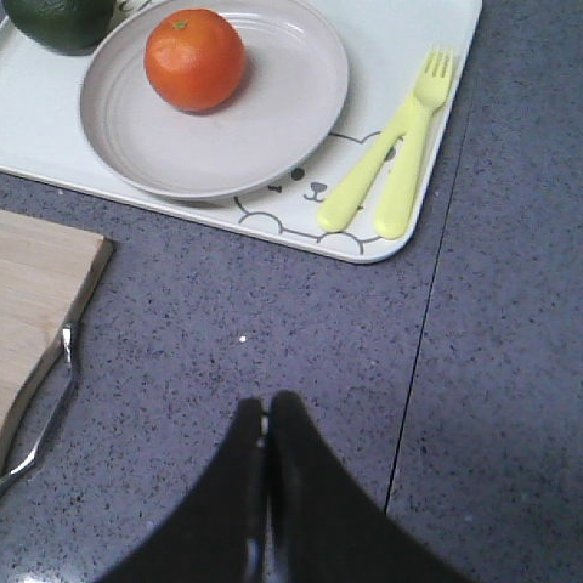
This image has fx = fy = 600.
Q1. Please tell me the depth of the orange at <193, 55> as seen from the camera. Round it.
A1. It's 40 centimetres away.

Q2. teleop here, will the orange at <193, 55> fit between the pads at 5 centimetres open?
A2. No

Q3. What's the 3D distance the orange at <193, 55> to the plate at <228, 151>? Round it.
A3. My estimate is 7 centimetres.

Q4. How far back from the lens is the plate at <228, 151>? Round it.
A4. 44 centimetres or so.

